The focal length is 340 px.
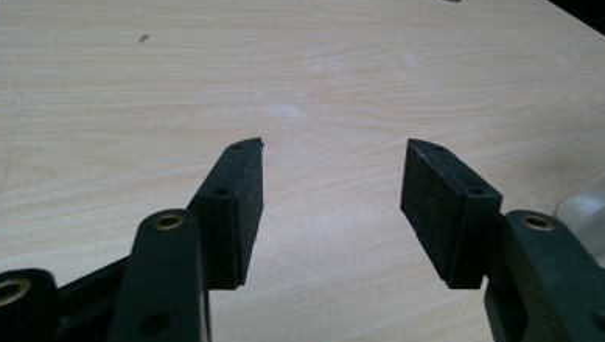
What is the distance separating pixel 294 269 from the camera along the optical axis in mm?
186

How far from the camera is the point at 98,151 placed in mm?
213

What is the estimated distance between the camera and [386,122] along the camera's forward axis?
0.927 ft

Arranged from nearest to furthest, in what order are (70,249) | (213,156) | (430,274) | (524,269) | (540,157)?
1. (524,269)
2. (70,249)
3. (430,274)
4. (213,156)
5. (540,157)

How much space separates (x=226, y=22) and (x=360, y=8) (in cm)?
18.0

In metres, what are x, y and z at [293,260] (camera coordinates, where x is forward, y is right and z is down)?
(0.189, -0.005, 0.050)

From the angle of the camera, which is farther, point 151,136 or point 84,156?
point 151,136

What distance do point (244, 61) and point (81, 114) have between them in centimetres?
13.6

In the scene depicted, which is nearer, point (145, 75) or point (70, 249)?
point (70, 249)

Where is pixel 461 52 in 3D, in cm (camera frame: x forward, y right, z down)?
(39.5, 19.0, -14.3)

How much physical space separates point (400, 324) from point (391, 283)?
2.2cm

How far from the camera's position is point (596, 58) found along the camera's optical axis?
1.519 feet

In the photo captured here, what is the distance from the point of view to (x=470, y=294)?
0.638 feet

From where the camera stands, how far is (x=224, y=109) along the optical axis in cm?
25.8

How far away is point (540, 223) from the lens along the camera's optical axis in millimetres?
71

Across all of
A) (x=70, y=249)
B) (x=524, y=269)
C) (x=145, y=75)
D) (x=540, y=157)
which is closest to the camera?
(x=524, y=269)

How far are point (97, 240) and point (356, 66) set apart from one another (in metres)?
0.263

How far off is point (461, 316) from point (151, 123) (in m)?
0.229

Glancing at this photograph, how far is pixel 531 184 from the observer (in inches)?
10.47

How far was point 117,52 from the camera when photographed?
27.9 cm

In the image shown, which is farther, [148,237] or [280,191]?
[280,191]

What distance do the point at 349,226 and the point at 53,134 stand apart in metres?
0.195

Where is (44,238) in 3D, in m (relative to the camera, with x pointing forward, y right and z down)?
(0.174, -0.130, 0.034)
